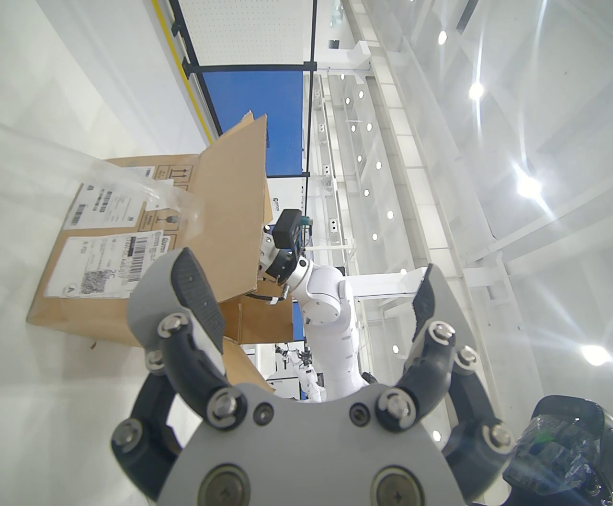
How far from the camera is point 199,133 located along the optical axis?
2226 millimetres

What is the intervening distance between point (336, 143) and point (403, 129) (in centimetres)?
245.1

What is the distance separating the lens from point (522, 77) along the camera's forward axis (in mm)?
3081

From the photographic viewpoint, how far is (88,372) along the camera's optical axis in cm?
29.6

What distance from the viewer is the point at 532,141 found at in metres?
3.150

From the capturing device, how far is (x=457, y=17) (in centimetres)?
388.9

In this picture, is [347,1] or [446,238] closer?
[446,238]

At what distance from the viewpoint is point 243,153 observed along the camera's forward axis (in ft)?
0.910

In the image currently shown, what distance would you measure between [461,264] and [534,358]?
1.951 metres

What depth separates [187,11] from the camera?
62.11 inches

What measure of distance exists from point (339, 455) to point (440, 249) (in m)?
5.372

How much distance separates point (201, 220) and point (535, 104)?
4.830 meters

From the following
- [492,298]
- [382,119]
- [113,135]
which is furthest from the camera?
[382,119]

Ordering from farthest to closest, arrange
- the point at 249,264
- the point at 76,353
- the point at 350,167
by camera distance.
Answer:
the point at 350,167 > the point at 76,353 > the point at 249,264

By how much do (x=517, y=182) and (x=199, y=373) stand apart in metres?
4.868

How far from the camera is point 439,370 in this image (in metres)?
0.069

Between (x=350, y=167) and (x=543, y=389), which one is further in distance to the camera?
(x=350, y=167)

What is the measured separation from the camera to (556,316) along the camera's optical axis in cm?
313.8

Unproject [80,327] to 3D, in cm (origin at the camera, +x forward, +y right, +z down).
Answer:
(24.6, -26.7, 8.5)

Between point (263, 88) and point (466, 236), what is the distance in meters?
4.421

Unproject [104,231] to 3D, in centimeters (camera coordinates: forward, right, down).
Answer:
(26.8, -25.6, -2.6)

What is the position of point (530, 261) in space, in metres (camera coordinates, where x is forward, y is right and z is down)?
(3.462, 3.466, 0.141)

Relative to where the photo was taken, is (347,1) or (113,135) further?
(347,1)
